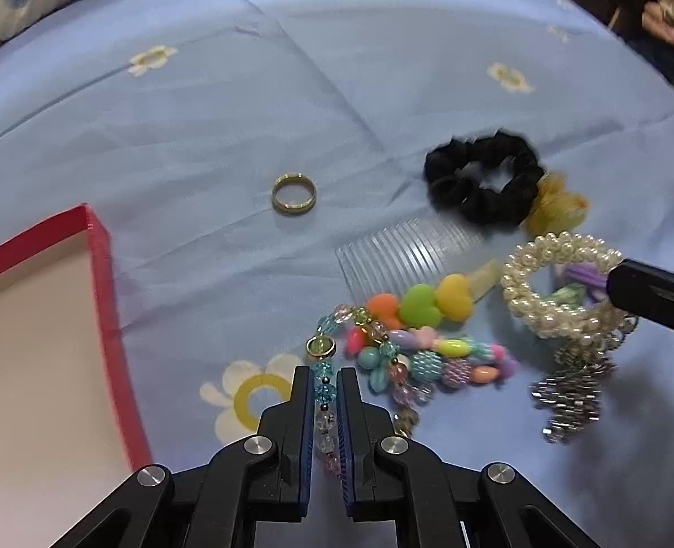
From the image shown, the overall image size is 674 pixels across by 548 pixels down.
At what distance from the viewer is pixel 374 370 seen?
0.456 ft

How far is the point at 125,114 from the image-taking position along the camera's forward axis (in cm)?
20.3

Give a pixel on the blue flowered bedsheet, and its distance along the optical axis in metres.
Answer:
(396, 87), 0.233 metres

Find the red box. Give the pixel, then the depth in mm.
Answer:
[103, 268], 138 mm

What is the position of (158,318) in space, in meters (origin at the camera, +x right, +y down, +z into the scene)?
(-0.082, 0.020, 0.144)

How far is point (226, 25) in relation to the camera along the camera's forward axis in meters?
0.266

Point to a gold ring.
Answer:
(293,193)

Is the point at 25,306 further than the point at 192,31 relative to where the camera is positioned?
No

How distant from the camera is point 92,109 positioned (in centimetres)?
20.6

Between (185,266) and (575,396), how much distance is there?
204 mm

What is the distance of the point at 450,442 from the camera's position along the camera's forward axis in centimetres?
12.9

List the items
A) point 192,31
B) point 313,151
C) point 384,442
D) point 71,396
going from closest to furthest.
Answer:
point 384,442
point 71,396
point 313,151
point 192,31

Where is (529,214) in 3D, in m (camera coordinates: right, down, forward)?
(0.114, -0.036, 0.181)

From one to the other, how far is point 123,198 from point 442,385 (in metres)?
0.195

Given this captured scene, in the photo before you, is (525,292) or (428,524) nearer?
(428,524)

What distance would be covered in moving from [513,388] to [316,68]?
0.250m

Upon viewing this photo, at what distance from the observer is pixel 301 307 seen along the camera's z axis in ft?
0.503

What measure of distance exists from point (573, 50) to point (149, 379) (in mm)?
650

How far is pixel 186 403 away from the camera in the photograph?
0.128 m

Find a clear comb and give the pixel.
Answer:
(407, 257)

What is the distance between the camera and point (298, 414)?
0.091 m
